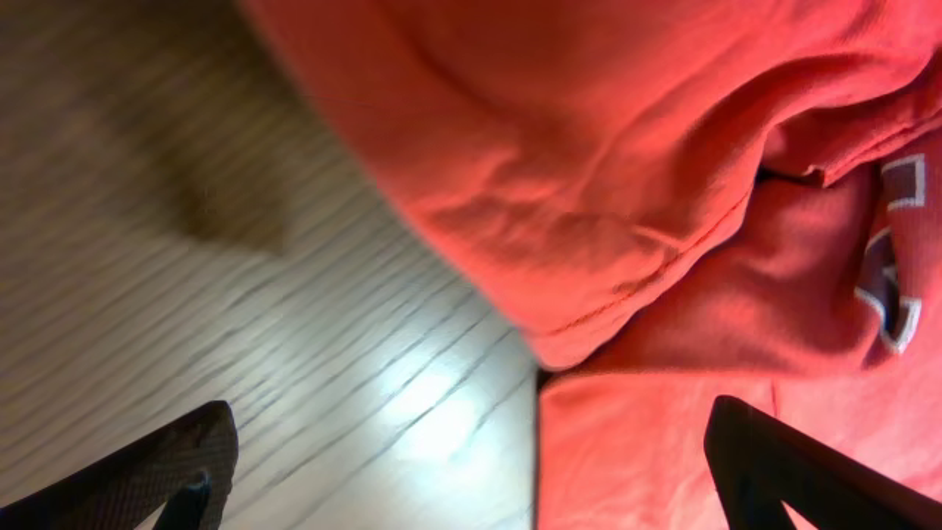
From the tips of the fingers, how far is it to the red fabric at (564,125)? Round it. About 8 centimetres.
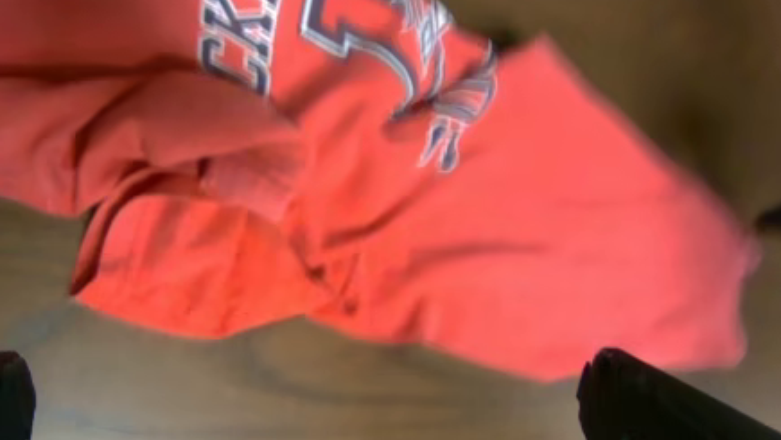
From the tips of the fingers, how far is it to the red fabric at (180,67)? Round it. About 23 centimetres.
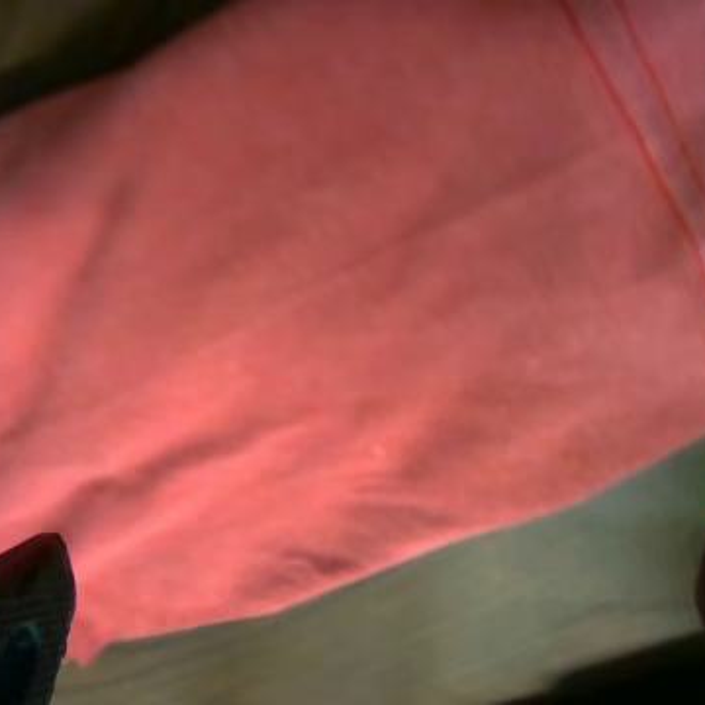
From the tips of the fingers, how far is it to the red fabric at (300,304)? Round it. About 7 centimetres.
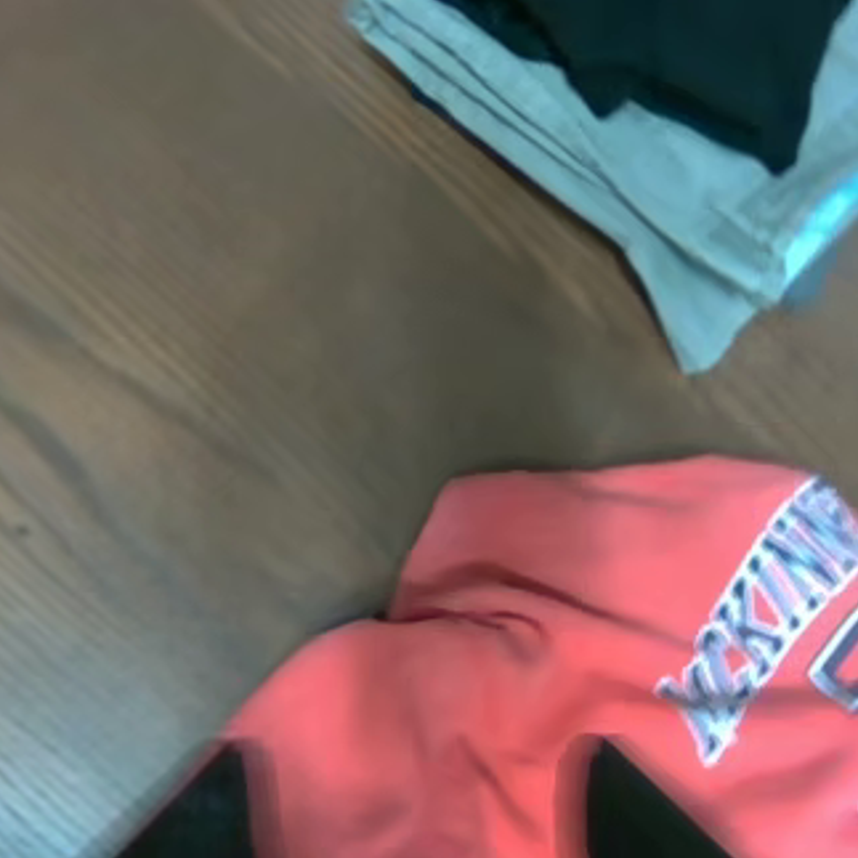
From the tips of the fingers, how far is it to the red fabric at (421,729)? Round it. About 28 centimetres.
